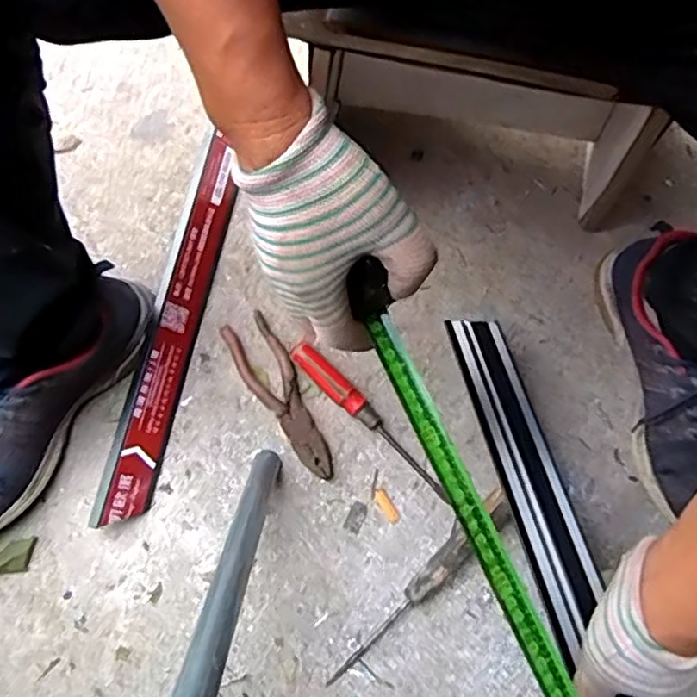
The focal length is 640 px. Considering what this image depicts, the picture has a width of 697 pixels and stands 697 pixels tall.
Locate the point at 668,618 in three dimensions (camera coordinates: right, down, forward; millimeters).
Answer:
(177, 149, 367)

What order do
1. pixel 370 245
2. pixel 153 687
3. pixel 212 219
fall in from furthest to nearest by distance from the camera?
pixel 212 219, pixel 153 687, pixel 370 245

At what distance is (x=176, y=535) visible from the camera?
590 mm

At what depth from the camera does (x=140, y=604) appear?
0.574 meters

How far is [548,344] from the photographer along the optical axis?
648mm

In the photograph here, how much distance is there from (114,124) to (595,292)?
552 millimetres

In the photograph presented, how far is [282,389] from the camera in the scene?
625 mm

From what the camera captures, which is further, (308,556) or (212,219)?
(212,219)

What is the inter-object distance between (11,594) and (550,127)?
2.302ft

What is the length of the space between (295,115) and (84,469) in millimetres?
426

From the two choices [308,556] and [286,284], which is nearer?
[286,284]

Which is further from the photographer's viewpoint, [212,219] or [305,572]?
[212,219]

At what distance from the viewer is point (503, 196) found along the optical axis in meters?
0.695

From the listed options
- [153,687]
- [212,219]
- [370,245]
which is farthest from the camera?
[212,219]

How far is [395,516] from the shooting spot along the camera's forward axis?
600 millimetres

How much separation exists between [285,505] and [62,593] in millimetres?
215

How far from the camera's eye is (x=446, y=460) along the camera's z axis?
16.35 inches

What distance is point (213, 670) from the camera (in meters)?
0.375

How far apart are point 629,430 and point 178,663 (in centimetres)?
46.3

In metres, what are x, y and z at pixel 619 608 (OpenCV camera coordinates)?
(0.165, 0.159, 0.403)

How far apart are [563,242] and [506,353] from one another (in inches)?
6.00

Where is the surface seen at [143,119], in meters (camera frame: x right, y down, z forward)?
(-0.232, -0.260, 0.712)

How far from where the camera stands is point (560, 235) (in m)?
0.680
